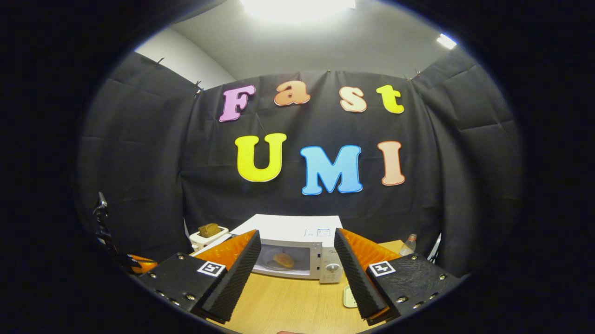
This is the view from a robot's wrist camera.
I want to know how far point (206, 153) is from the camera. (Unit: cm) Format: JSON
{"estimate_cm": 85.9}
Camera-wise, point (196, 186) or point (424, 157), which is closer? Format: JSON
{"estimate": "point (424, 157)"}
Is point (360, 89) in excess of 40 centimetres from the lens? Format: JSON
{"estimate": true}
